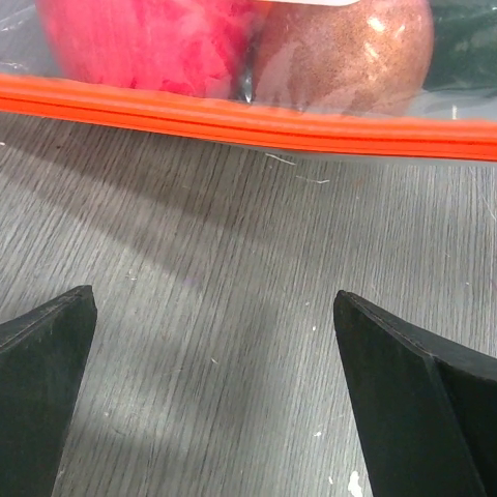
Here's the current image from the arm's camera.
<question>If the image were mirrored left to right before planning, on which side, right or left, would the bag seen at (400, 78) appear?</question>
<answer>left</answer>
<question>Is a rightward sweep from the image centre the one that risks meeting the bag seen at (400, 78)?</question>
<answer>yes</answer>
